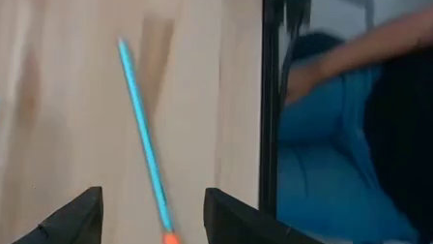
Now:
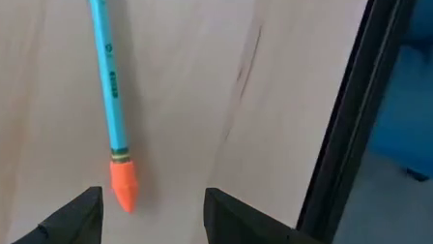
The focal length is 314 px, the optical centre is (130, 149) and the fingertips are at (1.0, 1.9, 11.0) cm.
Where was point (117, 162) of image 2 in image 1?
[168, 233]
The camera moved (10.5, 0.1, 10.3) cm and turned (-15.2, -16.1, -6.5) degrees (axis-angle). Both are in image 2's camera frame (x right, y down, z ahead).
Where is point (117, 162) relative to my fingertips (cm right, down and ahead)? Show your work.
Match in image 1: (168, 233)
Lens distortion: small
Corrected for the turn = (168, 233) rotated by (15.2, 16.1, 6.5) degrees = (255, 159)
Shift in x = 255 - 117 = 138 px
Pixels from centre = 255 - 130 = 125 px
Depth = (focal length · move right - pixels from centre · move ahead) / shift = (314 · 10.5 - 125 · 10.3) / 138 = (3297 - 1287.5) / 138 = 2009.5 / 138 = 14.6 cm
Right of the camera = (x - centre x) · depth / focal length = (117 - 130) · 14.6 / 314 = -0.6 cm
Down from the camera = (y - centre y) · depth / focal length = (162 - 149) · 14.6 / 314 = 0.6 cm
From the fingertips = (right, down, depth) - fingertips = (-0.6, 0.6, 14.6) - (1.0, 1.9, 11.0) = (-1.6, -1.3, 3.6) cm
If I closed now, would that point be between the fingertips? no
